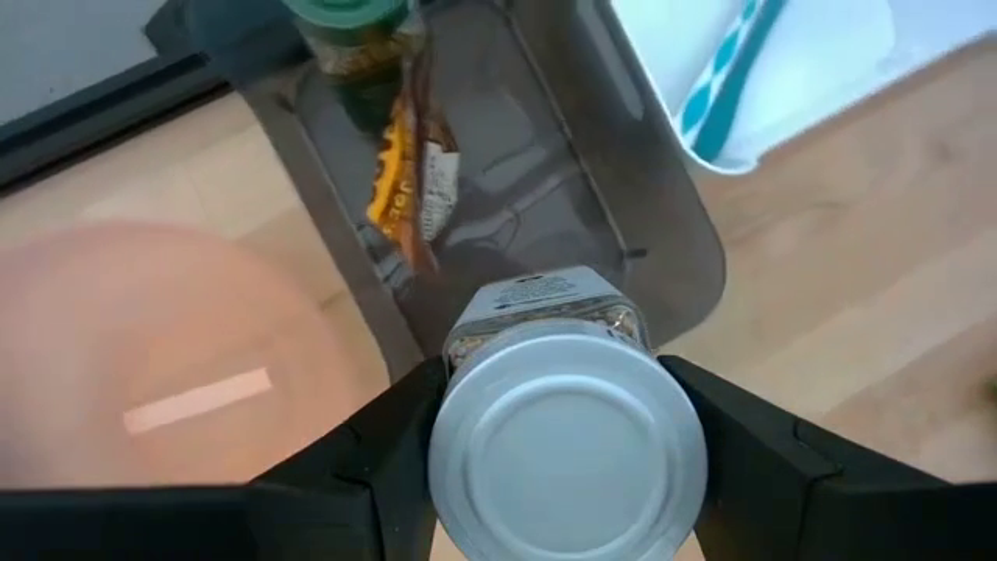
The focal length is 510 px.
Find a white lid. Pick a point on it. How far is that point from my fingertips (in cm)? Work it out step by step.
Where the fingertips would meet: at (549, 373), depth ≈ 11.0 cm
White lid: at (569, 446), depth ≈ 7.4 cm
Ahead = object depth - fingertip depth = 7.4 - 11.0 = -3.6 cm
Right of the fingertips ≈ 0.0 cm
Down from the fingertips ≈ 0.5 cm
Distance = √(ahead² + right² + down²) = √((-3.6)² + 0.0² + 0.5²) = 3.6 cm
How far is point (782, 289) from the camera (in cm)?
28.2
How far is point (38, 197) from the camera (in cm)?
24.0
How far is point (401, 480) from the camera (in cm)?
6.9
